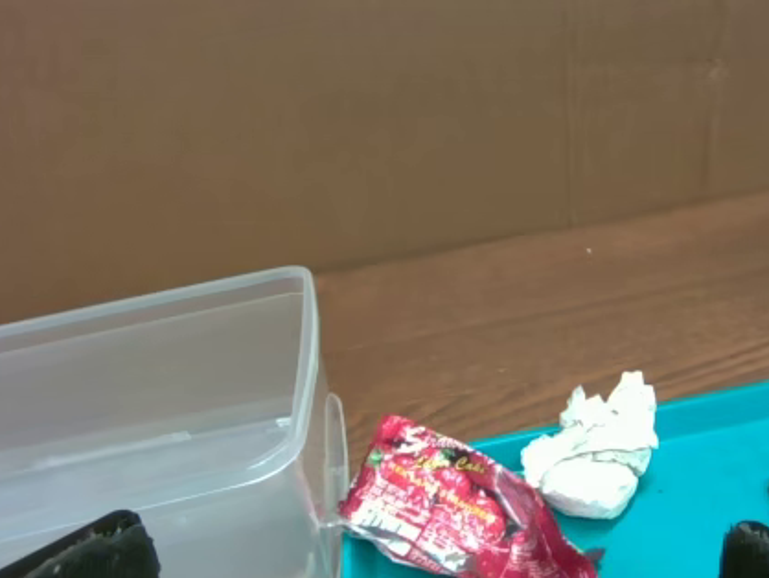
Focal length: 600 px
**In the direction the gripper is pointing, how far off is the red wrapper at 442,507, in centimeters? Just the number.**
15.1

**What is the distance between the camera and the tissue at 585,462, in centimeters? Just the number.**
28.9

**So is the tissue at 585,462 left of the fingers, or right of them?**
right

**Give the lateral move that would center the gripper on the red wrapper at 442,507. Answer in centimeters. Just the number. Use signs: + is right.**
+0.3

